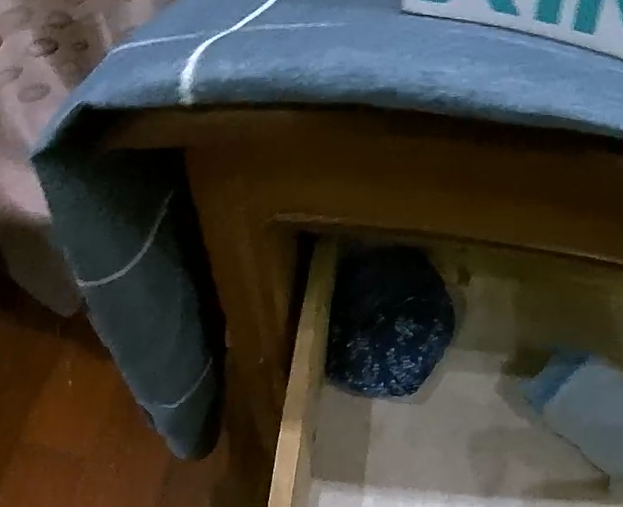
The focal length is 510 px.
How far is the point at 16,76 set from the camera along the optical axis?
1.559ft

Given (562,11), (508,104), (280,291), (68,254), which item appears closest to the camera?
(508,104)

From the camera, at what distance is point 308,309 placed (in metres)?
0.264

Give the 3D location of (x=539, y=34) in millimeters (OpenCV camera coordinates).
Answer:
(72, -79, 148)

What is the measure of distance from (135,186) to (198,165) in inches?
1.00

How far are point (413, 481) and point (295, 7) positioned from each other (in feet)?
0.797

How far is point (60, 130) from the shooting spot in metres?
0.124

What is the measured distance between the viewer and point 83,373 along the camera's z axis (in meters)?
0.628

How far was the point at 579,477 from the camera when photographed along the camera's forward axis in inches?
9.89

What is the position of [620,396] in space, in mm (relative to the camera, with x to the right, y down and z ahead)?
(178, 74, 244)

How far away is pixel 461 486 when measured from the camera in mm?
254

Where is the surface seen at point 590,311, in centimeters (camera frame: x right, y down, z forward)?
(20.9, 3.5, 33.9)

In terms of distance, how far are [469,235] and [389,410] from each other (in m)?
0.139

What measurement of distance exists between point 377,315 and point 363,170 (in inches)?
5.03

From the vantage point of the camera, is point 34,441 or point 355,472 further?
point 34,441

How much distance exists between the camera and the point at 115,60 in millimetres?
132

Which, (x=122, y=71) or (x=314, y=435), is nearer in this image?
(x=122, y=71)

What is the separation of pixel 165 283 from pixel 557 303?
0.278 m

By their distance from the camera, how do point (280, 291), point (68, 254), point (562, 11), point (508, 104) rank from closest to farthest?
point (508, 104)
point (562, 11)
point (68, 254)
point (280, 291)

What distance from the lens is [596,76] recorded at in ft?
0.356

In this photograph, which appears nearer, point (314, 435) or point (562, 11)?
point (562, 11)

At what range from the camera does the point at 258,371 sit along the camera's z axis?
0.945 ft

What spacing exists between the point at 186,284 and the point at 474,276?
0.211 metres
